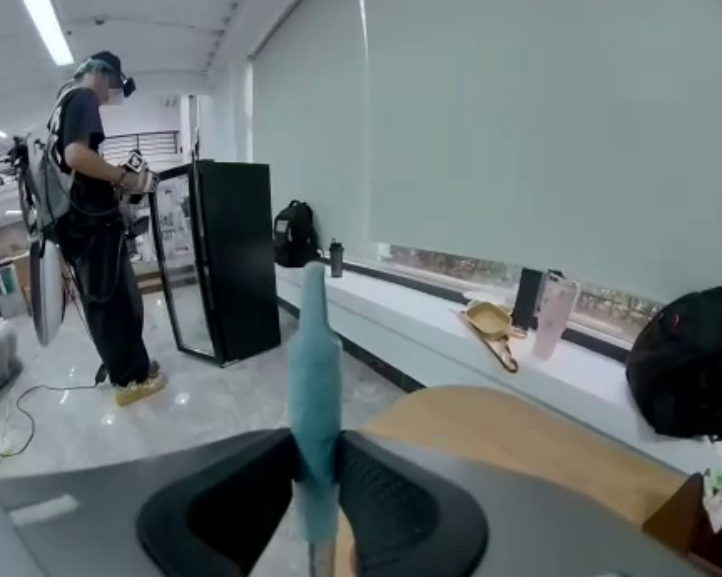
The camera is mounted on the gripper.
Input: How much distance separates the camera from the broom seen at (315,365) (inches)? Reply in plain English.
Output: Measured from the camera, the broom seen at (315,365) is 3.6 in away.
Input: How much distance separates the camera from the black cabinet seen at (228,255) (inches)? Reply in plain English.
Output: Measured from the camera, the black cabinet seen at (228,255) is 43.3 in away.
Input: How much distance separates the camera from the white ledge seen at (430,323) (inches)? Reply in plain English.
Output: Measured from the camera, the white ledge seen at (430,323) is 37.9 in away.
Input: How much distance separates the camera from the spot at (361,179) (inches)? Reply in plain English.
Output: Measured from the camera, the spot at (361,179) is 53.9 in away.
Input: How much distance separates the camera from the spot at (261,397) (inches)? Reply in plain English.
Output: Measured from the camera, the spot at (261,397) is 40.4 in away.
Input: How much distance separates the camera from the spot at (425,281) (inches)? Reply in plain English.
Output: Measured from the camera, the spot at (425,281) is 51.0 in away.
